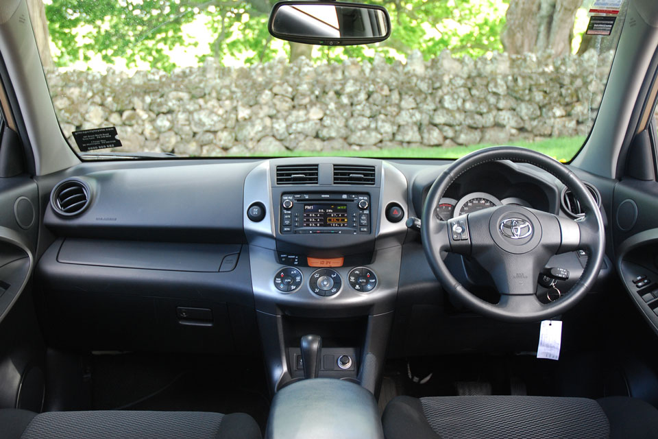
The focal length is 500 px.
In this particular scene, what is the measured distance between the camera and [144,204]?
7.75 feet

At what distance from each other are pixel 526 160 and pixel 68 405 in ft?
7.98

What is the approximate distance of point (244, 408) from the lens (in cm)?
276

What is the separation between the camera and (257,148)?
5.00 m

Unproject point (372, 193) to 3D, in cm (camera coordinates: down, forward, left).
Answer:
(-12, 226, -19)

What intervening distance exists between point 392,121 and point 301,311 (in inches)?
134

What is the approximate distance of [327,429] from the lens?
3.83 ft

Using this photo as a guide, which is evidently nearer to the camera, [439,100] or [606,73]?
[606,73]

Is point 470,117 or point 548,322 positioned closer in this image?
point 548,322

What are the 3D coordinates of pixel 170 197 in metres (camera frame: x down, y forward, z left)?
(-0.10, 2.37, 0.75)

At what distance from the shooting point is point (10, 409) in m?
1.64

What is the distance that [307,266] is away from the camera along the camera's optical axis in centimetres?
226

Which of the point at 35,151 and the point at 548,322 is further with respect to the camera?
the point at 35,151

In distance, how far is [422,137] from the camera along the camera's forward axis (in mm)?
4367

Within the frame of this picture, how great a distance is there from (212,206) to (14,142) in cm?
97

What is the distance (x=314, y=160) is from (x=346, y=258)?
472 millimetres

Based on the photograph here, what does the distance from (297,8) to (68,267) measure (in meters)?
1.57

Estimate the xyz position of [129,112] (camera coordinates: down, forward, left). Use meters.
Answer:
(-0.88, 4.17, 1.65)

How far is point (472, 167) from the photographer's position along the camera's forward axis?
6.11 ft

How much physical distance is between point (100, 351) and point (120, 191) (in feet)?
3.03

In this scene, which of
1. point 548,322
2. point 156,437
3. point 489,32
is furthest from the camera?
point 489,32

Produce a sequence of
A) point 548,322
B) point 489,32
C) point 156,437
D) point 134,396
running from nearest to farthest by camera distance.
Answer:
1. point 156,437
2. point 548,322
3. point 134,396
4. point 489,32

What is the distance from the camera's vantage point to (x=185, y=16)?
298 cm
